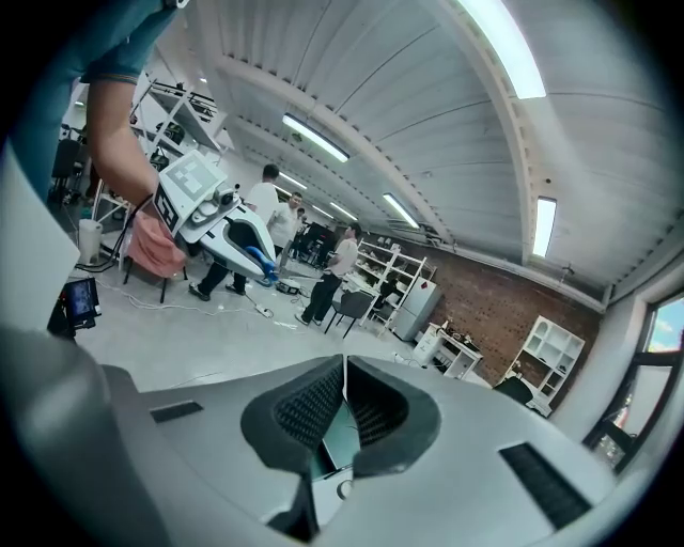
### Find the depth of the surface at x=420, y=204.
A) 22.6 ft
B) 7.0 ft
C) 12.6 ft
C)

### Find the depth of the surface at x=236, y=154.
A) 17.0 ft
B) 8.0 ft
A)

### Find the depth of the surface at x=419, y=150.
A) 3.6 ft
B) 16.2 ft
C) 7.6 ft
C)

